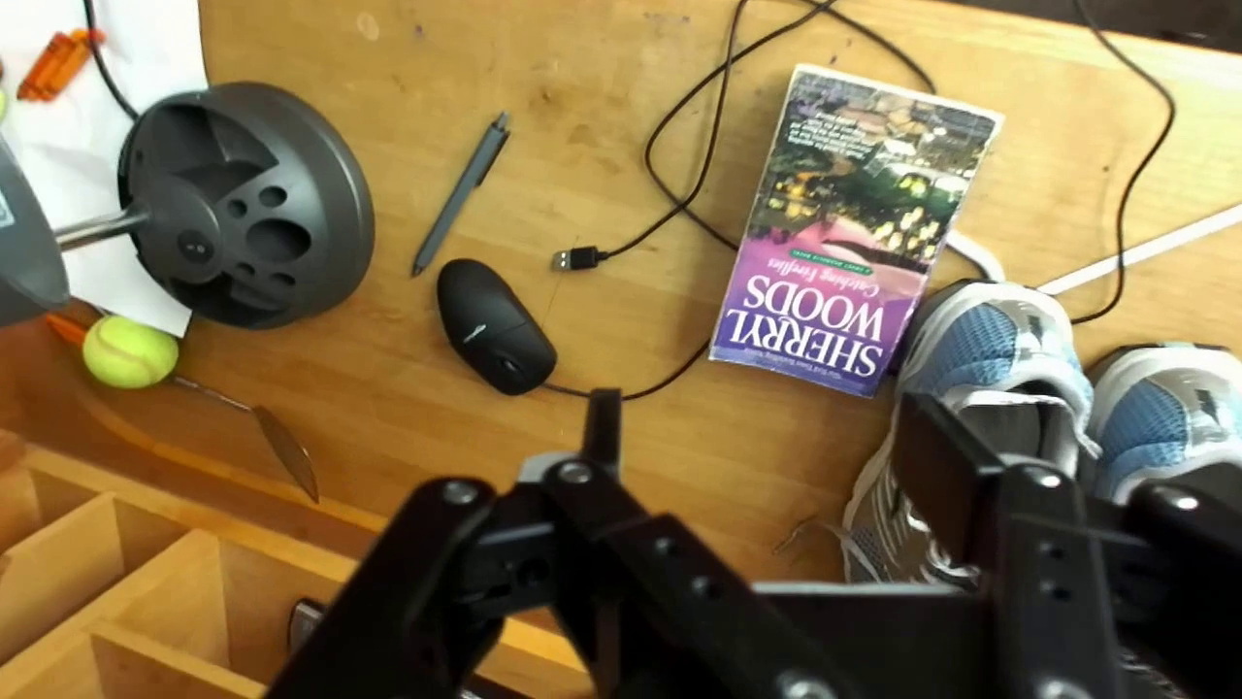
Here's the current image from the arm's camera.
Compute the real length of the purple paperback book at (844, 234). 170 mm
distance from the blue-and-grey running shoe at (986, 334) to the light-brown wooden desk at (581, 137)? 261 mm
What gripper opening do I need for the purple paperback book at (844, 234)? 104 mm
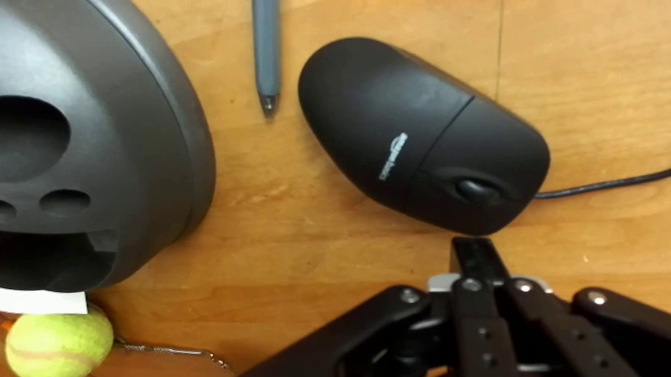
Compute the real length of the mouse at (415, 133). 104 mm
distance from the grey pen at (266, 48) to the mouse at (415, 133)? 73 mm
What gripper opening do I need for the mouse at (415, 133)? 57 mm
